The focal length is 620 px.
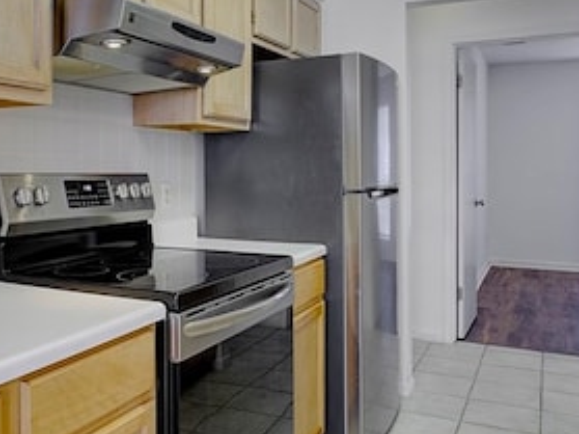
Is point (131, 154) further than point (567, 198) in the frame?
No

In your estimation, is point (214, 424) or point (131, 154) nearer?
point (214, 424)

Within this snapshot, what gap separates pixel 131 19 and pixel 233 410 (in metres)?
1.06

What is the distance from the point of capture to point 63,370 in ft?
3.75

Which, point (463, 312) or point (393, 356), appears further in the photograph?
point (463, 312)

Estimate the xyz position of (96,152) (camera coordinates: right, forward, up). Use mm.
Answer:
(-691, 2131, 229)

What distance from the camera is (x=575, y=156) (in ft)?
23.5

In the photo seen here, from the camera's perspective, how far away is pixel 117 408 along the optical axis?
1306 millimetres

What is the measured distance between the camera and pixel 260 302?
186 cm

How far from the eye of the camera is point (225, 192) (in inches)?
106

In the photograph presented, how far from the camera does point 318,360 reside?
2.49m

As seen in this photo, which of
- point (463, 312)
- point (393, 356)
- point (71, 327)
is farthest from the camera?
point (463, 312)

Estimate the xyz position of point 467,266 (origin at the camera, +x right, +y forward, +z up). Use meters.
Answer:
(1.25, 4.78, -0.35)

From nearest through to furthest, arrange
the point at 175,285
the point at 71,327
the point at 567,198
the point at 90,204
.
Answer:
the point at 71,327 → the point at 175,285 → the point at 90,204 → the point at 567,198

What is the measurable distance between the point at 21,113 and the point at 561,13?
3.51 metres

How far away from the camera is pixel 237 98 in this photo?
2456 mm

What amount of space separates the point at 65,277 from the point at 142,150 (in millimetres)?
847

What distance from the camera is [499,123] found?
7.47 m

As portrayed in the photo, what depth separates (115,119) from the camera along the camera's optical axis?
2233mm

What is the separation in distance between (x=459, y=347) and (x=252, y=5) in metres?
2.72

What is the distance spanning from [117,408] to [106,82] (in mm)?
1127

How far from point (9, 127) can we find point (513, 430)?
2501 millimetres

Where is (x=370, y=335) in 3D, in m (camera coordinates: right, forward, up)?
(0.32, 2.71, -0.49)
